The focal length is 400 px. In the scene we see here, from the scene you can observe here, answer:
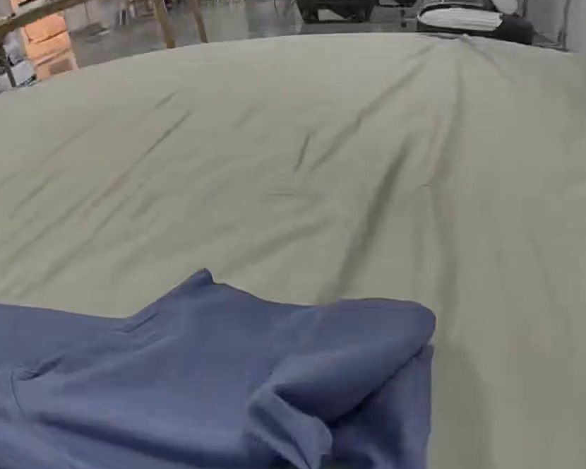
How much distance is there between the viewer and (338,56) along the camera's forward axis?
771mm

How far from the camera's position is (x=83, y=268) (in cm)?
31.7

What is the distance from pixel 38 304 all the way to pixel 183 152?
0.811ft

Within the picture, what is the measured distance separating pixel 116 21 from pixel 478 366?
7747 millimetres

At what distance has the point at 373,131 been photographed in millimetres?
460

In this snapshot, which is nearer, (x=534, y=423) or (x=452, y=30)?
(x=534, y=423)

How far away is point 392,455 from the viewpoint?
6.34 inches

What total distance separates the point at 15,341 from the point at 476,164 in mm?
449

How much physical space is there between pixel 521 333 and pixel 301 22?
160.65 inches

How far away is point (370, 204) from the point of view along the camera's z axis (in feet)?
1.13

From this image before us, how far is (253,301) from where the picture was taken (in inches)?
10.20

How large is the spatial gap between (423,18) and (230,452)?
2.65 metres

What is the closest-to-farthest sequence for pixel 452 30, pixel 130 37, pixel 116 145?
1. pixel 116 145
2. pixel 452 30
3. pixel 130 37

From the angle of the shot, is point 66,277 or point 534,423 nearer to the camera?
point 534,423

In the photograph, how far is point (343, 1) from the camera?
10.906 feet

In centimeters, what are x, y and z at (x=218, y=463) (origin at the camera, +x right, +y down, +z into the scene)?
(-3.5, 10.2, 15.8)

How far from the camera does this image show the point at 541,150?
1.339ft

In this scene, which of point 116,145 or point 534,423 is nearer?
point 534,423

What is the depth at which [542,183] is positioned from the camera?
1.161ft

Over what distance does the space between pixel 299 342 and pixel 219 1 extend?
7464 millimetres

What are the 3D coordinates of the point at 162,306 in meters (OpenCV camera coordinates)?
(-0.089, 0.048, 0.261)

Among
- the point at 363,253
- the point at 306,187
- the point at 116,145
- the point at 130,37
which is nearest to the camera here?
the point at 363,253

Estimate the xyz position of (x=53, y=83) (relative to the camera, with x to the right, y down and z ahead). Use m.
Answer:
(-0.736, -0.485, 1.057)
